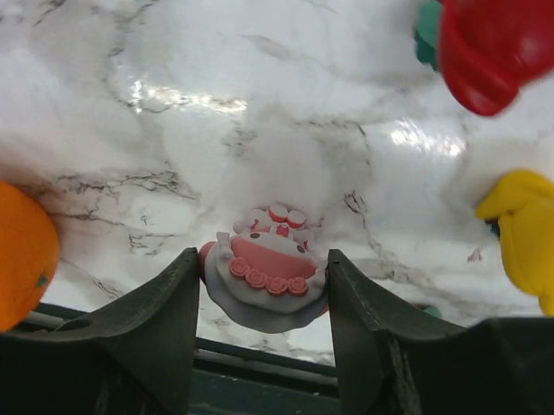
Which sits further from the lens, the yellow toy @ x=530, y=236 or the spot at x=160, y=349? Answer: The yellow toy @ x=530, y=236
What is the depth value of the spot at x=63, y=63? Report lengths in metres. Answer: Approx. 0.152m
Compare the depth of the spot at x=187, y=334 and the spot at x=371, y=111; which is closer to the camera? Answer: The spot at x=187, y=334
